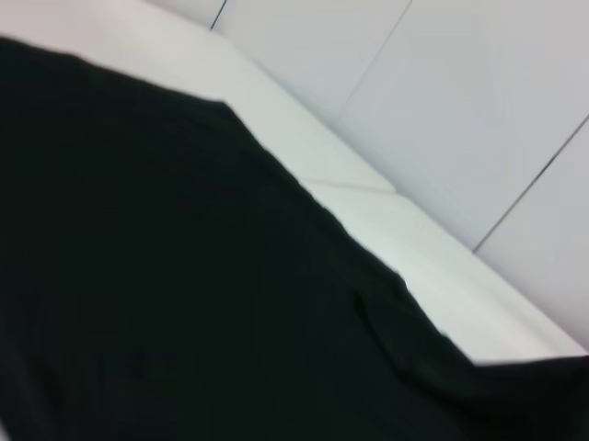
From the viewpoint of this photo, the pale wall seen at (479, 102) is 0.967 m away.
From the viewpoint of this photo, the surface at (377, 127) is 1.077 m away.
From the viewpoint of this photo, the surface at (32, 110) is 0.493 m away.
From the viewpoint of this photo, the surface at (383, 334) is 0.503 m away.
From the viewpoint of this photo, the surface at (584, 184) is 0.879 m away.
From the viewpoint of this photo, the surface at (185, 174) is 0.563 m away.
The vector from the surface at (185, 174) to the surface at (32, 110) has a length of 0.147 m.
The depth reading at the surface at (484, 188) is 0.968 m.
